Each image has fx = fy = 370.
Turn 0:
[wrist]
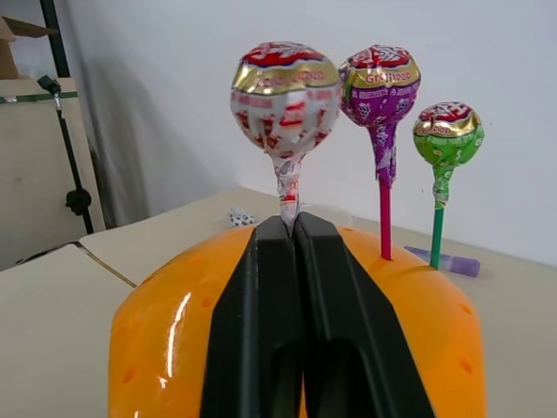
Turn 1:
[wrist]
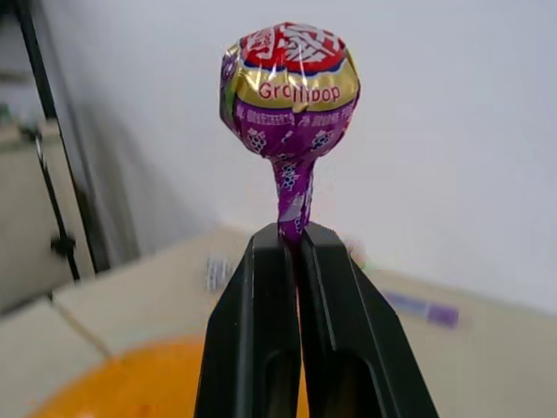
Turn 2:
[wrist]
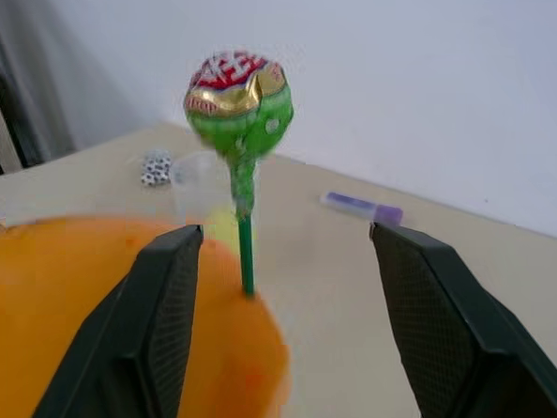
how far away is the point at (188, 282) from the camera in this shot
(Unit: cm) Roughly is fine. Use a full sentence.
The point at (188, 282) appears at a camera distance of 8 cm.
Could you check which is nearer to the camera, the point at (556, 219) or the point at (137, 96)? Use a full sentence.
Looking at the point at (556, 219) and the point at (137, 96), what sits nearer the lens is the point at (556, 219).
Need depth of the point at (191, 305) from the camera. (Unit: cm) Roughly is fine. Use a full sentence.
The z-distance from the camera to the point at (191, 305) is 8 cm.
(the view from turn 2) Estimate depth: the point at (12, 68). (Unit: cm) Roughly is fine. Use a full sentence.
The camera sees the point at (12, 68) at a depth of 100 cm.
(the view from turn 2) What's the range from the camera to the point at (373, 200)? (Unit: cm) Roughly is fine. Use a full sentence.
Relative to the camera, the point at (373, 200) sits at a depth of 51 cm.
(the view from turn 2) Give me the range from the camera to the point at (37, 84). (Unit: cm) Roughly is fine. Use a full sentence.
Along the camera's viewing axis, the point at (37, 84) is 98 cm out.
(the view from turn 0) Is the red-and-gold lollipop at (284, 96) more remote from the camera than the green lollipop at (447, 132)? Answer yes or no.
No.
